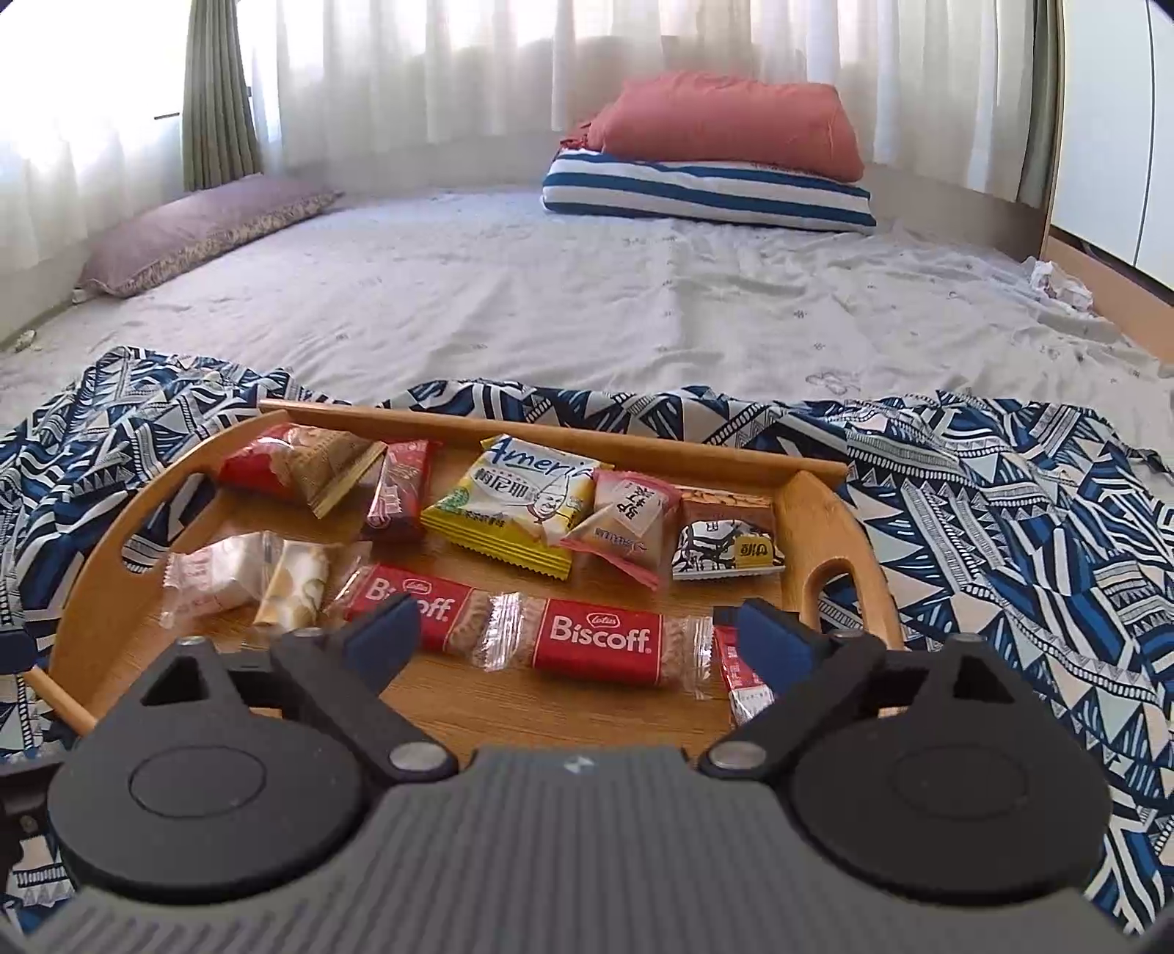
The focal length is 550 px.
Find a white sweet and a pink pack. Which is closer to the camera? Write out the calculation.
White sweet: at (213, 580), depth ≈ 20.6 cm
Pink pack: at (632, 518), depth ≈ 23.9 cm
Comparison: 20.6 < 23.9
Closer: white sweet
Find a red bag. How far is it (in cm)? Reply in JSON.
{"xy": [294, 467], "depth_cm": 25.5}
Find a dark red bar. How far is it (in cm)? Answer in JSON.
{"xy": [400, 489], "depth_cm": 26.6}
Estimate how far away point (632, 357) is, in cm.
43.2
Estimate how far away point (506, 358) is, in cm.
44.0
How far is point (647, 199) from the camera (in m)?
0.906
